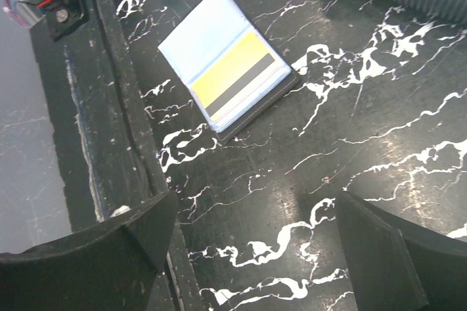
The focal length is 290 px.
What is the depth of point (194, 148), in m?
0.311
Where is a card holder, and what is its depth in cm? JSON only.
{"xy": [236, 75], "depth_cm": 28.6}
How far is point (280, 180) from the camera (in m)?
0.273
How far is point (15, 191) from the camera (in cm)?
40.8
